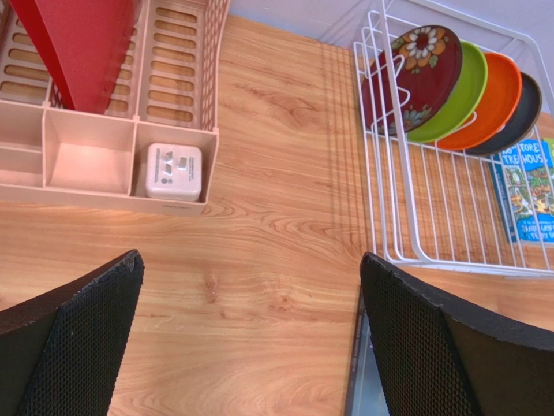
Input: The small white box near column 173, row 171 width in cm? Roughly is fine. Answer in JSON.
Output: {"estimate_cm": 6}
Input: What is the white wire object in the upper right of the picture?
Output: A dish rack
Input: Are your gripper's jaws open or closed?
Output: Open
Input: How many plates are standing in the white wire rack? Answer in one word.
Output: Four
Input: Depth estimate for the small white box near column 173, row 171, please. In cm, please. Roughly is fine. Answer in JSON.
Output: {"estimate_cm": 39}
